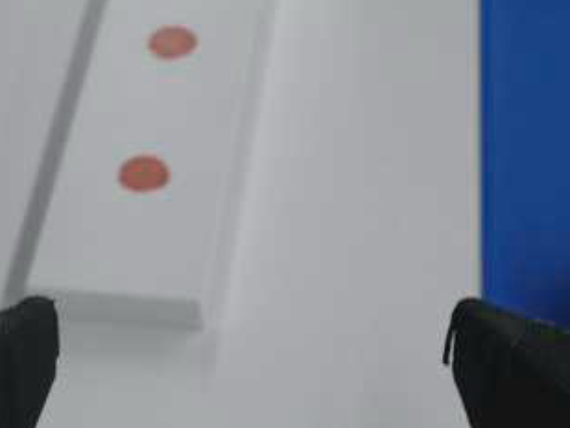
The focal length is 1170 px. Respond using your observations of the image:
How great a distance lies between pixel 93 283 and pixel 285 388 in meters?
0.069

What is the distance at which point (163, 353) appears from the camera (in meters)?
0.373

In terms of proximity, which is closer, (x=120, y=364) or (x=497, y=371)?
(x=497, y=371)

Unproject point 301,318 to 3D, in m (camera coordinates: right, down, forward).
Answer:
(0.005, 0.034, 0.381)

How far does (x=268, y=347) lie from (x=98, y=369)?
5.5cm

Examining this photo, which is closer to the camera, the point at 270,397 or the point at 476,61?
the point at 270,397

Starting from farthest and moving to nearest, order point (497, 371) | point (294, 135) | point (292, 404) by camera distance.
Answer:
point (294, 135) → point (292, 404) → point (497, 371)

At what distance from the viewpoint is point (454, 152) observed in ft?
1.388

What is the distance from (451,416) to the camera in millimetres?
358

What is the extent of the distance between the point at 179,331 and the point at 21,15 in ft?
0.548

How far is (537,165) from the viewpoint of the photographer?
0.420m

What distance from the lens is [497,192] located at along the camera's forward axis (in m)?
0.413

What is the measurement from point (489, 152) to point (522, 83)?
0.037m

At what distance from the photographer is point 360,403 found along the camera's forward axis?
0.361 meters

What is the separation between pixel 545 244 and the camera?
39.9 cm

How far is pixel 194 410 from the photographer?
0.360 metres

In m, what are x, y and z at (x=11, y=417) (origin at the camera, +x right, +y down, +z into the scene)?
(-0.034, 0.026, 0.146)

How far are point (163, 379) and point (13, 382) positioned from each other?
224mm

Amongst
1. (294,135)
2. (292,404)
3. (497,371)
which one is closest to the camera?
(497,371)

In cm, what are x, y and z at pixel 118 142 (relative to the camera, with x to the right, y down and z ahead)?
(-5.8, -2.5, 40.8)

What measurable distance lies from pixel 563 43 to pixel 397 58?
0.064 meters

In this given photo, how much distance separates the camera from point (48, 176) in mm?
423

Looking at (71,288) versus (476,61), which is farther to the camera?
(476,61)
